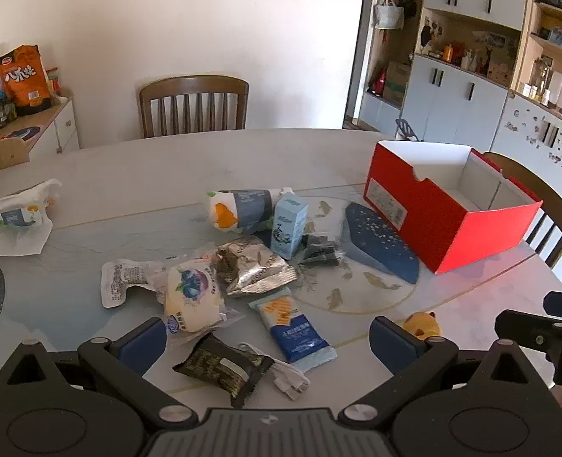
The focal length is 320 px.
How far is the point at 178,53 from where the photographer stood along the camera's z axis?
1.09 meters

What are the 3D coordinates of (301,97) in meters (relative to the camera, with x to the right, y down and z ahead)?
(0.101, -0.630, 1.428)

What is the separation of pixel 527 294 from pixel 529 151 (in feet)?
5.98

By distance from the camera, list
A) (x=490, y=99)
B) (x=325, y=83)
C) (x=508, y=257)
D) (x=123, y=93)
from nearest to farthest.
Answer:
(x=508, y=257)
(x=123, y=93)
(x=325, y=83)
(x=490, y=99)

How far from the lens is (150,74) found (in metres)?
1.10

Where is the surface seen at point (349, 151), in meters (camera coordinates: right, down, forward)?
(0.162, -0.182, 0.720)

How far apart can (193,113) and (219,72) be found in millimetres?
212

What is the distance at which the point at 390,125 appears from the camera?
2.86 m

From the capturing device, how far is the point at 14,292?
0.29m

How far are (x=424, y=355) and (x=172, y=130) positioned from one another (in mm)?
1361

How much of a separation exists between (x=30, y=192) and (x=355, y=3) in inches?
59.33

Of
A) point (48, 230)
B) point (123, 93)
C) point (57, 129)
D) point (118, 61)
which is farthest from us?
point (123, 93)

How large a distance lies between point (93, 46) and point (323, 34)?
3.275 ft

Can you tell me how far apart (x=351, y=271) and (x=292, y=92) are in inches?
48.06

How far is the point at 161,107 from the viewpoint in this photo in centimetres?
117.2

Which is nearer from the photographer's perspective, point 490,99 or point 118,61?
point 118,61

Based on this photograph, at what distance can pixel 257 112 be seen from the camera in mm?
1399

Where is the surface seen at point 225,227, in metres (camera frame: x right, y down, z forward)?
(-0.070, -0.001, 0.396)

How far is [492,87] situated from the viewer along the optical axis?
67.68 inches

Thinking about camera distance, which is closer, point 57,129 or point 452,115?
point 57,129

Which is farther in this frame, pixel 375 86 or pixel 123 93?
pixel 375 86

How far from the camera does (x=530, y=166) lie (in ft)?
5.19

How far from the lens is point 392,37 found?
264.5 cm
